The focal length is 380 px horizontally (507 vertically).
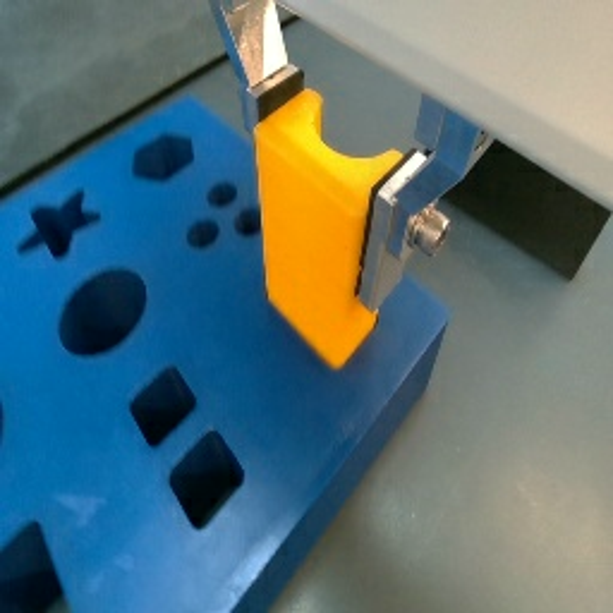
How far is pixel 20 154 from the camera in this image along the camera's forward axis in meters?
0.317

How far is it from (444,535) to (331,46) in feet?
1.281

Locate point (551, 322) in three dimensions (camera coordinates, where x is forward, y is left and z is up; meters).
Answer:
(0.229, -0.156, -0.006)

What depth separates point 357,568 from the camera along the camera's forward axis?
16.9 cm

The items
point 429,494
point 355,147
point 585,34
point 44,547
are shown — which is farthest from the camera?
point 355,147

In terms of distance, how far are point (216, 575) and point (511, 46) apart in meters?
0.134

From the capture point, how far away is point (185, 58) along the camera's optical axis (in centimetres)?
38.9

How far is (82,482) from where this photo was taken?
0.467 ft

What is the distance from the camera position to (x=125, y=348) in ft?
0.563

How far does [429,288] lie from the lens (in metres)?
0.246

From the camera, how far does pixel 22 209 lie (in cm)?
22.4

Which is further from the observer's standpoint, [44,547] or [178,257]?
[178,257]

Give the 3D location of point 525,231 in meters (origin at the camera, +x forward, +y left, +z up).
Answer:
(0.253, -0.154, 0.040)

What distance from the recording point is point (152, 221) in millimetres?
213

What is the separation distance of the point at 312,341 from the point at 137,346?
81 mm

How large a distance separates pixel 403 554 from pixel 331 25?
0.164m

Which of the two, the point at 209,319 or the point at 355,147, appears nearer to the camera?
the point at 209,319

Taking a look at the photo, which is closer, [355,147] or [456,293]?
[456,293]

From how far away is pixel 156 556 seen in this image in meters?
0.128

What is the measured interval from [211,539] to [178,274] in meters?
0.102

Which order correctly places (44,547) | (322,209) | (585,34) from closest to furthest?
1. (585,34)
2. (322,209)
3. (44,547)

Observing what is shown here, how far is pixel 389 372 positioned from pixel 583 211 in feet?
0.519

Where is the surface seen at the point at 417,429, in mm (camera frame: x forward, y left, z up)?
(200, -63, -48)
